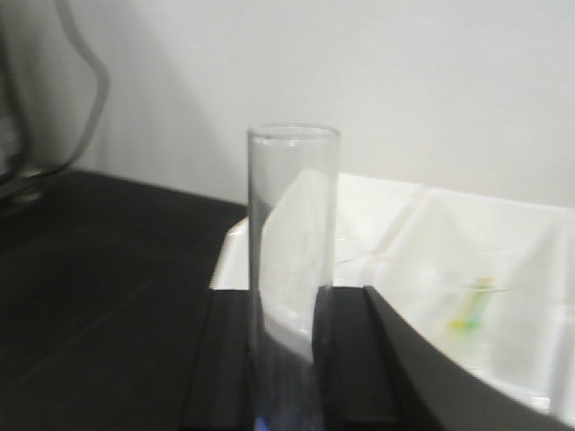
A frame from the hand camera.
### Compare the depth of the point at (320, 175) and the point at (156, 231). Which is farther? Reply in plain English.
Comparing the point at (156, 231) and the point at (320, 175), the more distant object is the point at (156, 231).

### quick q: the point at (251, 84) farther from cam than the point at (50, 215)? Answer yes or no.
No

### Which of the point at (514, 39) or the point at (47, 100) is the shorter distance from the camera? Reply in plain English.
In the depth comparison of the point at (514, 39) and the point at (47, 100), the closer one is the point at (514, 39).

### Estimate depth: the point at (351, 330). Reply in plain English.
The range from the camera to the point at (351, 330) is 9.2 cm.

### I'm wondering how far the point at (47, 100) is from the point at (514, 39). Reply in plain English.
Between the point at (514, 39) and the point at (47, 100), the distance is 85.7 cm.

